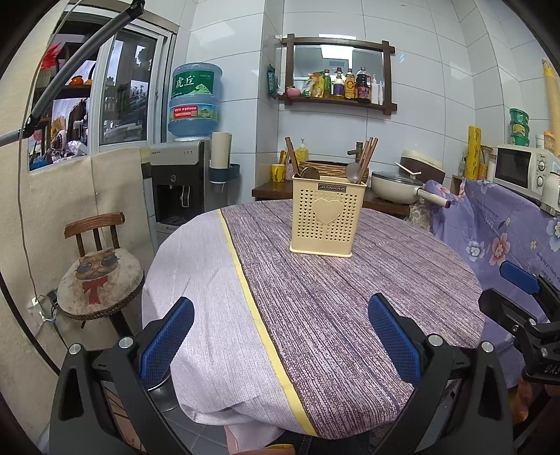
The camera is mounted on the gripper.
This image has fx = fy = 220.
The real-world distance between the cream perforated utensil holder at pixel <325, 217> and the pale strip at pixel <196, 280> is approximately 26 cm.
The pale strip at pixel <196, 280> has a depth from the camera of 33 cm.
From the viewpoint, the point at <392, 136> is farther than the round table at pixel <350, 308> by approximately 88 cm.
For the small chair at pixel <101, 269> versus the cream perforated utensil holder at pixel <325, 217>, the deeper object is the small chair.
The point at <385, 262> is at a depth of 42 cm.
The distance between the lens and the point at <237, 202> is 118 cm.
The point at <293, 118> lies at roughly 129 cm from the camera.
